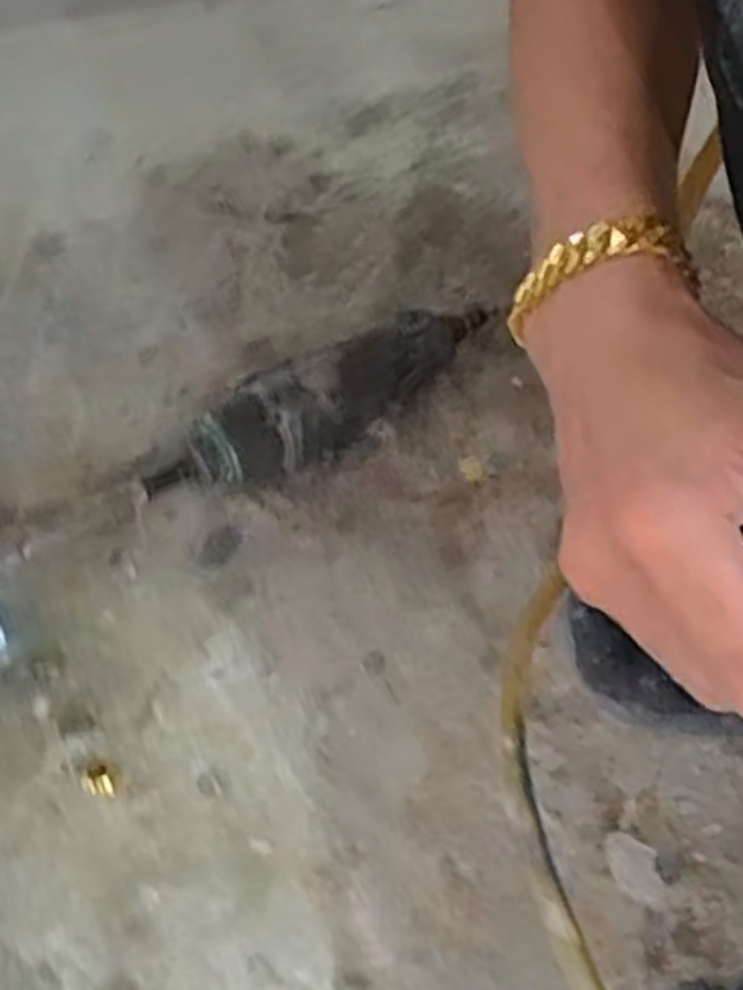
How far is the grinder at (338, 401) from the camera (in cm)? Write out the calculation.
Edge pixels: (143, 474), (478, 330)
Physical size ≈ 20.5 cm
Apparent size = √((478 − 143)² + (474 − 330)²) = 365 px
Focal length ≈ 970 px
Depth = focal length × physical size / apparent size = 970 × 20.5 / 365 = 54.5 cm
